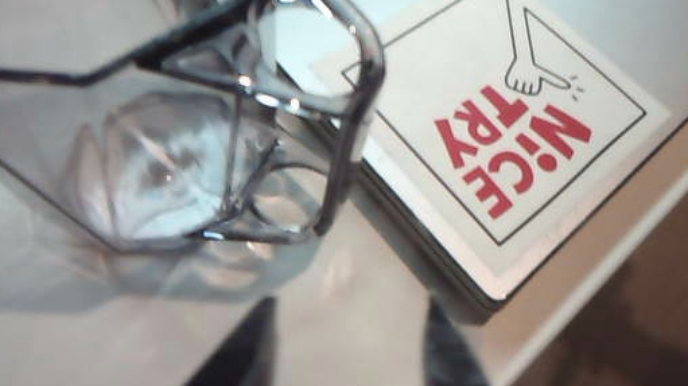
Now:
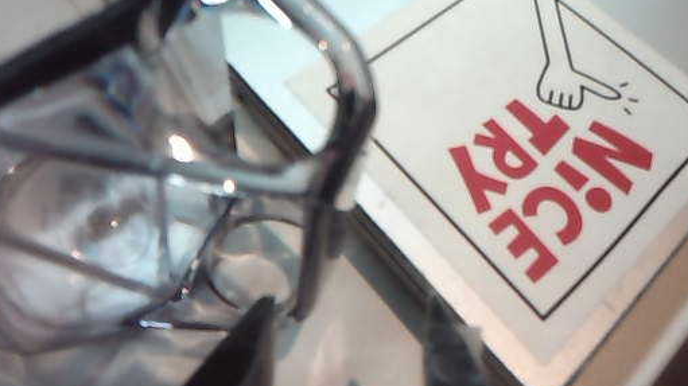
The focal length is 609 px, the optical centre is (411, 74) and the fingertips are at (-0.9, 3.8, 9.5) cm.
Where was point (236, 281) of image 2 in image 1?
[268, 215]
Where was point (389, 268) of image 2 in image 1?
[385, 208]
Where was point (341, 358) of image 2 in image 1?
[347, 275]
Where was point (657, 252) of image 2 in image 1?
[589, 202]
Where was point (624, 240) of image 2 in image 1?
[564, 192]
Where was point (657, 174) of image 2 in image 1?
[594, 145]
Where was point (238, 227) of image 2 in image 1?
[272, 174]
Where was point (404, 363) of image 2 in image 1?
[394, 280]
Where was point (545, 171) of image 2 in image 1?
[508, 140]
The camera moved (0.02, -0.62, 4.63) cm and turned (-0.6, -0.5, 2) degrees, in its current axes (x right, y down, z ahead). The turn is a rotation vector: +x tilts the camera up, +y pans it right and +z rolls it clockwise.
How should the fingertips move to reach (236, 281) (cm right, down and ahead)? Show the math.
Match in image 1: (268, 215)
Lens distortion: small
Without the rotation = (268, 215) rotated by (0.6, 0.5, -2) degrees = (279, 213)
Shift in y = 213 − 281 = -68 px
Pixels from centre = 213 − 74 = 139 px
Depth = (focal length × move down − pixels from centre × move ahead) ÷ shift = (609 × (-0.62) − 139 × 4.63) ÷ (-68) = (-377.58 − 643.57) ÷ (-68) = -1021.15 ÷ (-68) = 15.0 cm
Right of the camera = (x − centre x) × depth ÷ focal length = (236 − 411) × 15.0 ÷ 609 = -4.3 cm
Down from the camera = (y − centre y) × depth ÷ focal length = (281 − 74) × 15.0 ÷ 609 = 5.1 cm
From the fingertips = (right, down, depth) − fingertips = (-4.3, 5.1, 15.0) − (-0.9, 3.8, 9.5) = (-3.4, 1.3, 5.5) cm
Would the fingertips close on that exact spot? no
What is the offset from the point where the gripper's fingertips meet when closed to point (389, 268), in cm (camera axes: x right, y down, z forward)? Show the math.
Match in image 1: (385, 208)
Lens distortion: small
Without the rotation = (385, 208) rotated by (0.6, 0.5, -2) degrees = (395, 202)
Shift in y = 202 − 268 = -66 px
Pixels from centre = 202 − 74 = 128 px
Depth = (focal length × move down − pixels from centre × move ahead) ÷ shift = (609 × (-0.62) − 128 × 4.63) ÷ (-66) = (-377.58 − 592.64) ÷ (-66) = -970.22 ÷ (-66) = 14.7 cm
Right of the camera = (x − centre x) × depth ÷ focal length = (389 − 411) × 14.7 ÷ 609 = -0.5 cm
Down from the camera = (y − centre y) × depth ÷ focal length = (268 − 74) × 14.7 ÷ 609 = 4.7 cm
From the fingertips = (right, down, depth) − fingertips = (-0.5, 4.7, 14.7) − (-0.9, 3.8, 9.5) = (0.4, 0.9, 5.2) cm
Would the fingertips close on that exact spot? no
